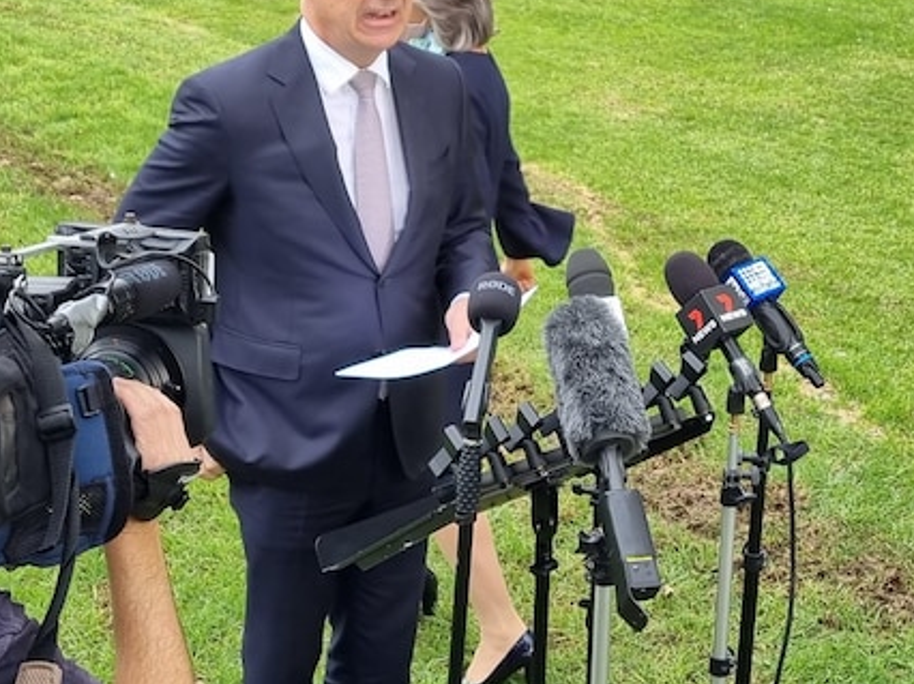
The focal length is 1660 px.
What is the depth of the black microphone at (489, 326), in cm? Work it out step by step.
Edges: (515, 280), (464, 435)
Real size across the line of sight ≈ 23.9 cm
Size in the image = √((515 - 464)² + (435 - 280)²) = 163 px
Depth = focal length · real size / size in the image = 1660 · 23.9 / 163 = 243.4 cm
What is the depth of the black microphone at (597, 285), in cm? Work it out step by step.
Edges: (600, 254), (624, 327)
Real size across the line of sight ≈ 11.8 cm
Size in the image = √((624 - 600)² + (327 - 254)²) = 77 px
Depth = focal length · real size / size in the image = 1660 · 11.8 / 77 = 254.4 cm
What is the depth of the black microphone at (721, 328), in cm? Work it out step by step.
Edges: (747, 251), (778, 465)
Real size across the line of sight ≈ 34.0 cm
Size in the image = √((778 - 747)² + (465 - 251)²) = 216 px
Depth = focal length · real size / size in the image = 1660 · 34.0 / 216 = 261.3 cm
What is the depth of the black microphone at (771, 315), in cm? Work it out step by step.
Edges: (738, 241), (814, 387)
Real size across the line of sight ≈ 27.0 cm
Size in the image = √((814 - 738)² + (387 - 241)²) = 165 px
Depth = focal length · real size / size in the image = 1660 · 27.0 / 165 = 271.6 cm
